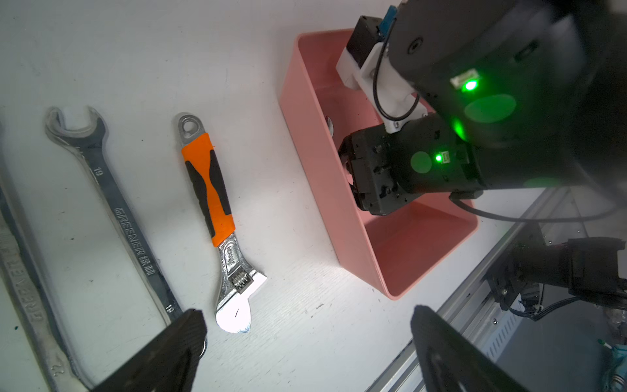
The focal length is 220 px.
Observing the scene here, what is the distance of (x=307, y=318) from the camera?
0.245m

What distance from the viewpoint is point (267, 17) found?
0.877 feet

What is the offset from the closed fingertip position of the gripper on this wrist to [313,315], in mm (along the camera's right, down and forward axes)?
(4, 79, 154)

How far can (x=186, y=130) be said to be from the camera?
21.4 cm

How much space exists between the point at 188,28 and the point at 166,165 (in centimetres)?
13.8

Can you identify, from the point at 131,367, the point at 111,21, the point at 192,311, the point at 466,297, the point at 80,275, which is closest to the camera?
the point at 131,367

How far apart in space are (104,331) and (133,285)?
36 millimetres

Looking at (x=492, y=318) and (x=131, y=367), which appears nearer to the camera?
(x=131, y=367)

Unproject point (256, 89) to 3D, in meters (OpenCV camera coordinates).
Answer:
(-0.061, -0.111, 0.251)

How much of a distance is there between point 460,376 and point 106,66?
12.09 inches

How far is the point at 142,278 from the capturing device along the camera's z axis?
186 millimetres

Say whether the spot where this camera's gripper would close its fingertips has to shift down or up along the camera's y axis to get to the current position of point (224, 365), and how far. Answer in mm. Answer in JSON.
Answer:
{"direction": "down", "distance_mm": 102}

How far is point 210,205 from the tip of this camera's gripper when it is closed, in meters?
0.150

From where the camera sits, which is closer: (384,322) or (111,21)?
(111,21)

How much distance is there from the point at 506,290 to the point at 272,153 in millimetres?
453

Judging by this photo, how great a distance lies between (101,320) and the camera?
17.7cm

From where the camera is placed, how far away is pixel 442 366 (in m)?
0.078

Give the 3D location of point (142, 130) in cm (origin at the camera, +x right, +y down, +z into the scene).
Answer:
(-15.4, -5.5, 20.2)

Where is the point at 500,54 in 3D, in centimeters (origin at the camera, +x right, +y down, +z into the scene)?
(7.0, -4.8, 8.1)

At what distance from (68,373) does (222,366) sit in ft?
0.367

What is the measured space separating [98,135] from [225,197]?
112mm

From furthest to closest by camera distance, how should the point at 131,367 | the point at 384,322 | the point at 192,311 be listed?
1. the point at 384,322
2. the point at 192,311
3. the point at 131,367

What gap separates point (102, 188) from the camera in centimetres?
18.4

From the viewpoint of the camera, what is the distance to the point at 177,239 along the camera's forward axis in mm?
204

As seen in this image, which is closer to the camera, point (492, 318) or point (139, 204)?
point (139, 204)

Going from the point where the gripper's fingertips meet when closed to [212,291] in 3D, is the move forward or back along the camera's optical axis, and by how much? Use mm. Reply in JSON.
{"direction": "forward", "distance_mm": 115}

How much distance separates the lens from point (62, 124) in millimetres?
180
